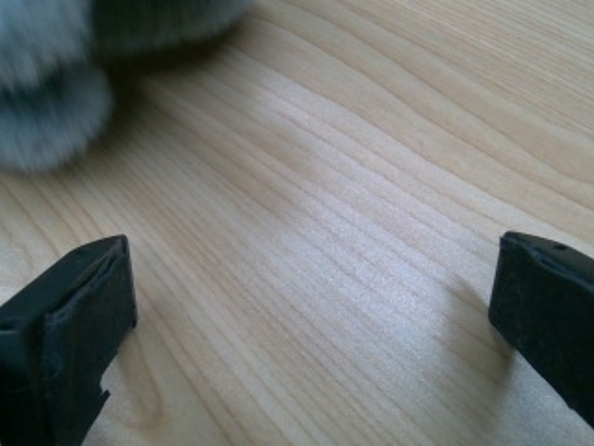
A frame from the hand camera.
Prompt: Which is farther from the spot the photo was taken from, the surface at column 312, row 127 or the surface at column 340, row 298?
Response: the surface at column 312, row 127

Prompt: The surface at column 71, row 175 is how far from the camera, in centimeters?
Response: roughly 11.5 cm

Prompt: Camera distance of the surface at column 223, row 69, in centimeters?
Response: roughly 13.8 cm

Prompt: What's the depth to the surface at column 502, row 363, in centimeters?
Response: roughly 9.7 cm

